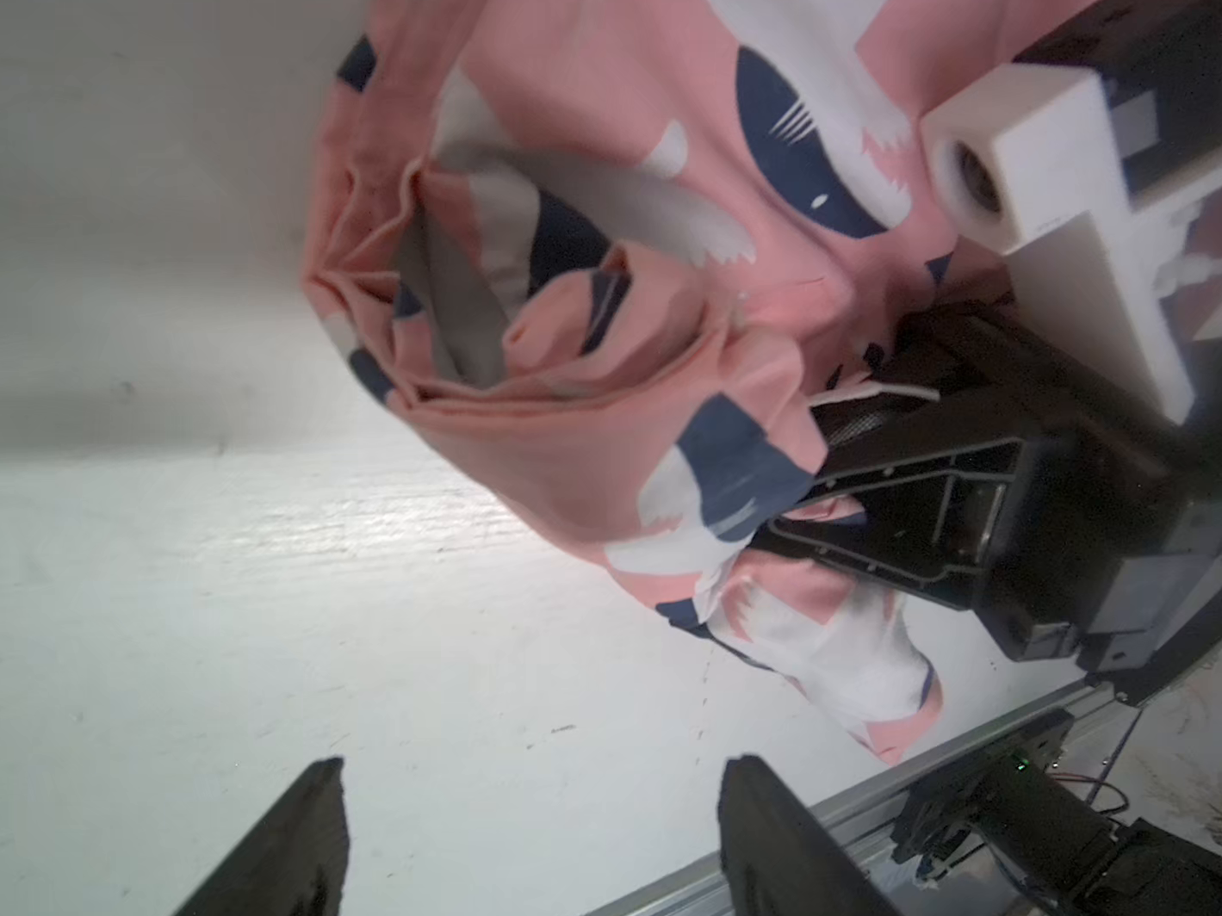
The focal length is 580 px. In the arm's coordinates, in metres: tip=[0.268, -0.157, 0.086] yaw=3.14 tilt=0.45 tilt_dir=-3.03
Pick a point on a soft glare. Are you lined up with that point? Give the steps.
Soft glare: pixel (350, 521)
Where the gripper would land: (423, 544)
Gap right in the picture ≈ -0.018 m
Gap up in the picture ≈ 0.012 m
Picture right, in the arm's axes = (cos(yaw), sin(yaw)) = (cos(3.14), sin(3.14)) = (-1.000, 0.002)
Picture up, in the arm's axes = (-sin(yaw), cos(yaw)) = (-0.002, -1.000)
Move = gap right · picture right + gap up · picture up = -0.018 · (-1.000, 0.002) + 0.012 · (-0.002, -1.000) = (0.018, -0.012) m
New position = tip + move = (0.268, -0.157) + (0.018, -0.012) = (0.286, -0.169) m
Distance to move = √(0.018² + (-0.012)²) = 0.022 m
Lined up (within 0.02 m)? 0.022 ≥ 0.02, so no
